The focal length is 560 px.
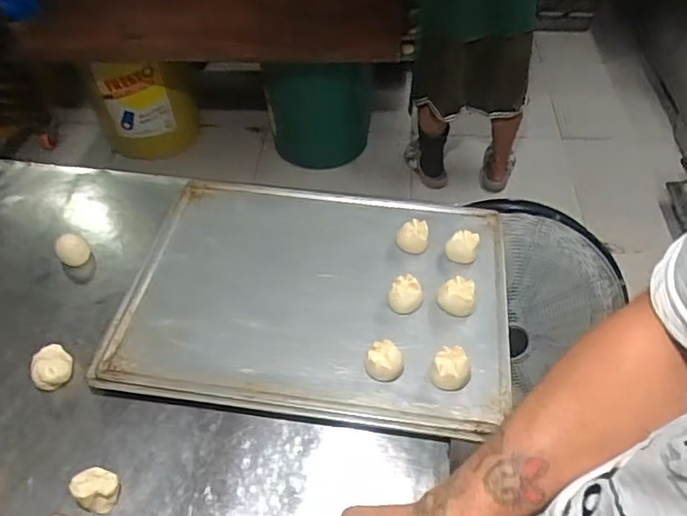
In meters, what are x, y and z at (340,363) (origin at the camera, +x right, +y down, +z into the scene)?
(-0.003, 0.118, 0.629)

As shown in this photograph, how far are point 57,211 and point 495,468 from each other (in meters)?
0.694

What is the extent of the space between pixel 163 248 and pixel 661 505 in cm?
61.4

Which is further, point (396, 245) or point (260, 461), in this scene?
point (396, 245)

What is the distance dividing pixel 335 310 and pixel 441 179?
4.653 ft

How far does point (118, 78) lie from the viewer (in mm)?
1799

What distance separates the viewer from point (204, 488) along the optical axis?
0.557 m

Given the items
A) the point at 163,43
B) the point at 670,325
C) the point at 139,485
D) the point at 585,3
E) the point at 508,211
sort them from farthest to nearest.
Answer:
the point at 585,3 → the point at 163,43 → the point at 508,211 → the point at 139,485 → the point at 670,325

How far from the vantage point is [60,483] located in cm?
55.7

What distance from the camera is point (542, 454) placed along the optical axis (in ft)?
1.286

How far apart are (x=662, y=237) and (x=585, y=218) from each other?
11.77 inches

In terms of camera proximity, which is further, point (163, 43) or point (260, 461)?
point (163, 43)

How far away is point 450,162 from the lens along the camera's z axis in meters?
2.229

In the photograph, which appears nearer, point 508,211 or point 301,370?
point 301,370

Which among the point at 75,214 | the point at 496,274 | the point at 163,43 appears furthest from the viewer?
the point at 163,43

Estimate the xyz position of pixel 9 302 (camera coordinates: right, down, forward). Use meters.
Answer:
(-0.424, 0.057, 0.710)

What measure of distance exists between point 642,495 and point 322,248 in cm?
50.2

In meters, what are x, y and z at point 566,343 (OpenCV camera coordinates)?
(0.498, 0.190, 1.247)

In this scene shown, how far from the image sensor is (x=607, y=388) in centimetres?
38.6

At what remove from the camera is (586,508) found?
34.6cm

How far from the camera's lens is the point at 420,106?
5.767 ft

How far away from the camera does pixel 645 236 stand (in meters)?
1.824

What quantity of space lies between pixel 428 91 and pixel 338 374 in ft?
5.289
